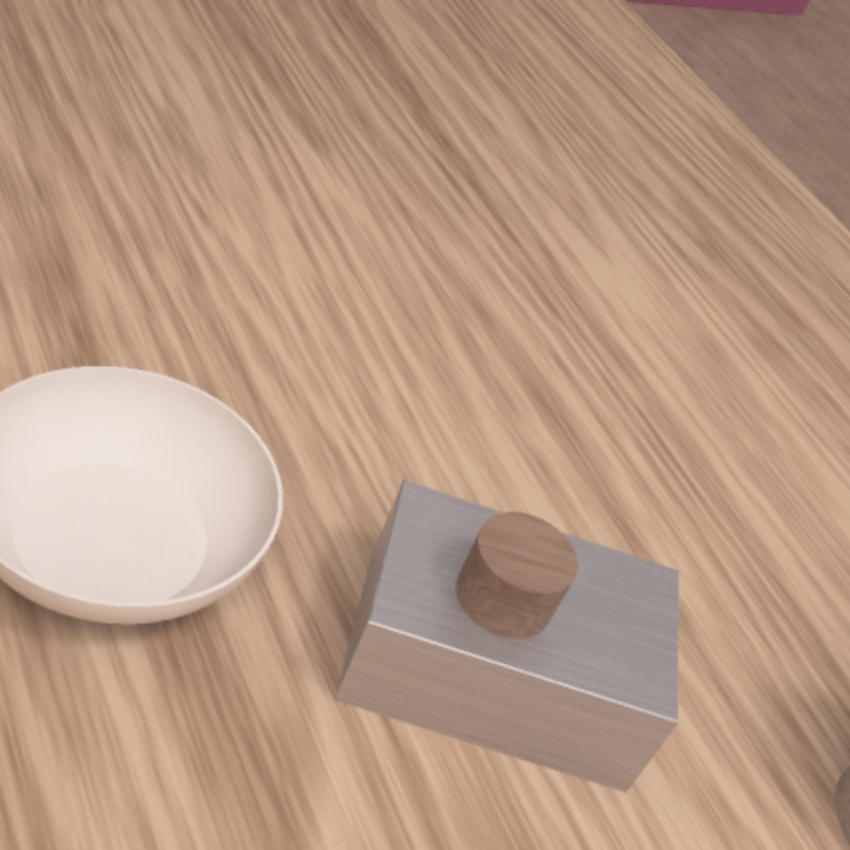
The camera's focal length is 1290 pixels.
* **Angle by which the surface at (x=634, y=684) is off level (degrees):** 0
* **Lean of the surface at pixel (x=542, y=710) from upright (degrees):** 0
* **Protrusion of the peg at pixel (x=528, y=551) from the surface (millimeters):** 22
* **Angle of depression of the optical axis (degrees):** 40
